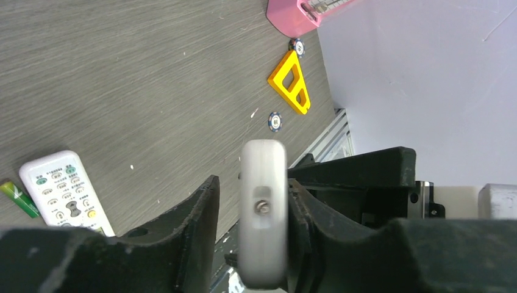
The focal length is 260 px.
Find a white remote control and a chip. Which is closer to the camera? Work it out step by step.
White remote control: at (54, 177), depth ≈ 25.8 cm
Chip: at (275, 118), depth ≈ 53.1 cm
Depths: 25.8 < 53.1
Closer to the camera: white remote control
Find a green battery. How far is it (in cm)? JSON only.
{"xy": [13, 191], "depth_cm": 24.7}
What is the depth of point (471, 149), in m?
0.603
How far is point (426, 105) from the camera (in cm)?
61.1
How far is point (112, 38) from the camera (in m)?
0.307
